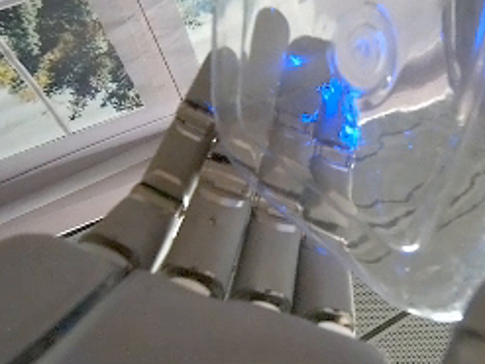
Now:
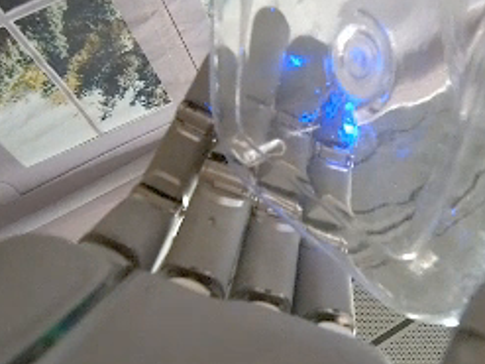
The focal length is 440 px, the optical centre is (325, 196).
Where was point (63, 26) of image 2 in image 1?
[37, 24]
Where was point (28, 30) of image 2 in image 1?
[0, 25]
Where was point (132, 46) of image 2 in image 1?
[107, 48]
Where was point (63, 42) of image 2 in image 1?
[36, 39]
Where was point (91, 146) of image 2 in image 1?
[58, 145]
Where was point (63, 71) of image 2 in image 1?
[34, 69]
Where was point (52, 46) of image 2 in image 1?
[23, 42]
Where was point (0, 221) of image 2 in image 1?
out of view
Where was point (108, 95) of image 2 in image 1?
[80, 95]
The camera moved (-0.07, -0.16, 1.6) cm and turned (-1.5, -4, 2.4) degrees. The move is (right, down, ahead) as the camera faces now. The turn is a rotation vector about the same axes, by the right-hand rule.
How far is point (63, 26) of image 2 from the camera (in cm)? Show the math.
Match in image 1: (37, 24)
Lens distortion: small, but non-square pixels can throw off triangulation
Estimated depth: about 53.8 cm
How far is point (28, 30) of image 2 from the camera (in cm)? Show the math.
Match in image 1: (0, 25)
Lens distortion: small, but non-square pixels can throw off triangulation
Estimated depth: about 52.4 cm
